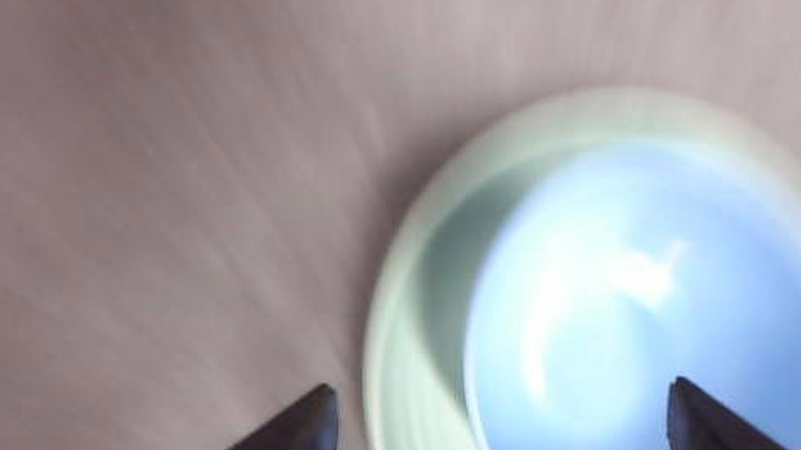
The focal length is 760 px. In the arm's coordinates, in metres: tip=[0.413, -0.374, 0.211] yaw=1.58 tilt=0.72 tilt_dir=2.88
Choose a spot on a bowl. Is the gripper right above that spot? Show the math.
Bowl: pixel (652, 363)
Spot straight below the gripper: (406, 447)
Offset right in the picture ≈ 0.099 m
Offset up in the picture ≈ 0.034 m
Picture right, in the arm's axes = (cos(yaw), sin(yaw)) = (cos(1.58), sin(1.58)) = (-0.009, 1.000)
Picture up, in the arm's axes = (-sin(yaw), cos(yaw)) = (-1.000, -0.009)
Move = offset right · picture right + offset up · picture up = 0.099 · (-0.009, 1.000) + 0.034 · (-1.000, -0.009) = (-0.035, 0.099) m
Target = tip + move = (0.413, -0.374) + (-0.035, 0.099) = (0.378, -0.275) m
Length of the move = √((-0.035)² + 0.099²) = 0.105 m
Lined up (within 0.02 m)? 0.105 ≥ 0.02, so no
